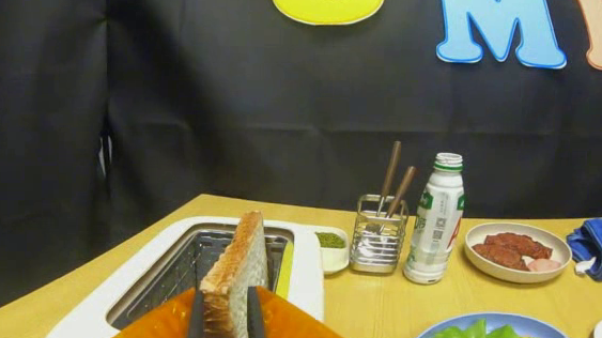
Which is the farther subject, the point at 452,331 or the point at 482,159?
the point at 482,159

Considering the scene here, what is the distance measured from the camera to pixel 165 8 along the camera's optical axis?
2.300ft

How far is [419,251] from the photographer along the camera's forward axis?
451 mm

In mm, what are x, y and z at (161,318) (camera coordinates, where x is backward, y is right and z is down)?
(-111, -49, 66)

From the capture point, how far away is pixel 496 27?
0.671 metres

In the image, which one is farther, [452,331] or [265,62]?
[265,62]

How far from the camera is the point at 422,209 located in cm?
44.8

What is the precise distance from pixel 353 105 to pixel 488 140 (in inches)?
13.66

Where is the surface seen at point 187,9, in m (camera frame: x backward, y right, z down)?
(-0.710, -0.255, -0.441)

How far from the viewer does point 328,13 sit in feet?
2.391

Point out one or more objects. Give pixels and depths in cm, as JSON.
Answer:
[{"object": "white toaster", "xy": [85, 328], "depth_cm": 12.0}, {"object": "wooden table", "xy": [373, 311], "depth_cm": 39.0}, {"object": "white bottle", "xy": [434, 220], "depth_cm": 43.3}]

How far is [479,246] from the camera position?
52.7 centimetres

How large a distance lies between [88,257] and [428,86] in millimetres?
977

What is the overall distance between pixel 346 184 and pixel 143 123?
1.707ft

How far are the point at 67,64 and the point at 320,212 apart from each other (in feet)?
2.287

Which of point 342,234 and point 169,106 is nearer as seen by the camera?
point 342,234

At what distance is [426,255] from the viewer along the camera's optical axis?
1.452 feet

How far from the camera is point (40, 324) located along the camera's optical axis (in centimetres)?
27.3
